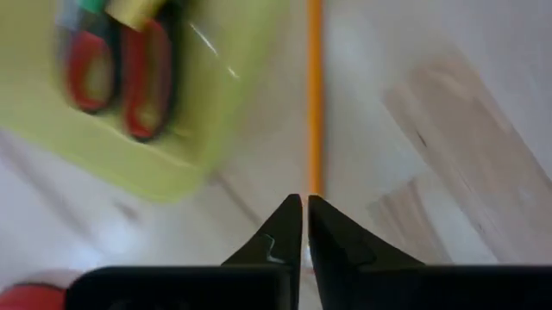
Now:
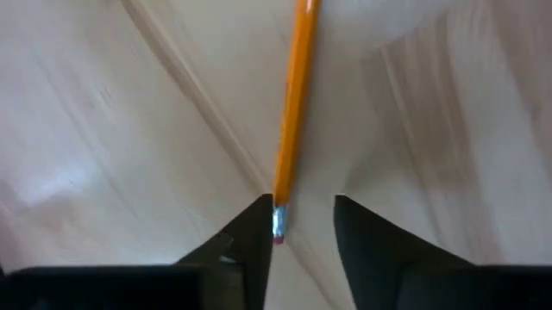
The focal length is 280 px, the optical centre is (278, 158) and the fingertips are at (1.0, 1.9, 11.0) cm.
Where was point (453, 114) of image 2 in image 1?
[431, 234]
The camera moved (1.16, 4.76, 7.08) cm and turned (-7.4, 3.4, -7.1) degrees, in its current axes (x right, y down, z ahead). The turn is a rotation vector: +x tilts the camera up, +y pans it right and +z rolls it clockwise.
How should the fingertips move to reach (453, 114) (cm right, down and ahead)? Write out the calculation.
In image 1: (431, 234)
Lens distortion: small
With the camera's turn undone = (431, 234) rotated by (7.4, -3.4, 7.1) degrees = (398, 211)
Parallax in y = 211 - 114 = 97 px
Pixels from centre = 211 - 158 = 53 px
Depth = (focal length * move down - pixels from centre * move ahead) / parallax = (280 * 4.76 - 53 * 7.08) / 97 = (1332.8 - 375.24) / 97 = 957.56 / 97 = 9.9 cm
Right of the camera = (x - centre x) * depth / focal length = (453 - 278) * 9.9 / 280 = 6.2 cm
Down from the camera = (y - centre y) * depth / focal length = (114 - 158) * 9.9 / 280 = -1.6 cm
Offset = (right, down, depth) - fingertips = (6.2, -1.6, 9.9) - (1.0, 1.9, 11.0) = (5.2, -3.5, -1.1) cm
Between the fingers? no
